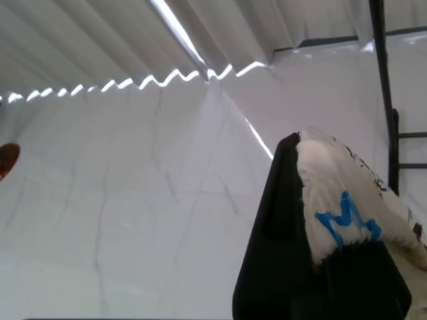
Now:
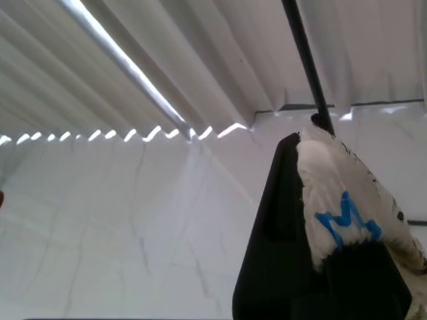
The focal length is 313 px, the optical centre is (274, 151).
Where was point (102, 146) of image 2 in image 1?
[116, 95]
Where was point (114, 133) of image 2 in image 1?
[129, 81]
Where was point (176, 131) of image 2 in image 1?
[195, 73]
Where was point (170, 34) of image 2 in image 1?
out of view
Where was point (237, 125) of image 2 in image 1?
[256, 64]
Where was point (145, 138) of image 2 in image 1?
[161, 83]
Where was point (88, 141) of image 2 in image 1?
[101, 92]
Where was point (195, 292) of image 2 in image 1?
[226, 214]
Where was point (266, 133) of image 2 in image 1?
[286, 69]
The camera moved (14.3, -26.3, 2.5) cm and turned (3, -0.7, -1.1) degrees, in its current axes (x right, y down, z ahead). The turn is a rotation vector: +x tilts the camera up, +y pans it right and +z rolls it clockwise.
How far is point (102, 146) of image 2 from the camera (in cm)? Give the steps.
Match in image 1: (116, 95)
Lens distortion: small
Corrected for the turn = (116, 95) rotated by (-3, 0.7, 1.1) degrees = (123, 109)
Disparity in y = 109 − 146 = -37 px
Pixels from centre = 109 − 151 = -42 px
Depth = (focal length × move down − pixels from centre × move ahead) / disparity = (313 × (-26.3) − (-42) × 2.5) / (-37) = (-8231.9 − (-105)) / (-37) = -8126.9 / (-37) = 219.6 cm
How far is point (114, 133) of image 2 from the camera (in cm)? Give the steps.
Match in image 1: (129, 81)
Lens distortion: small
Corrected for the turn = (129, 81) rotated by (-3, 0.7, 1.1) degrees = (136, 96)
Disparity in y = 96 − 133 = -37 px
Pixels from centre = 96 − 151 = -55 px
Depth = (focal length × move down − pixels from centre × move ahead) / disparity = (313 × (-26.3) − (-55) × 2.5) / (-37) = (-8231.9 − (-137.5)) / (-37) = -8094.4 / (-37) = 218.8 cm
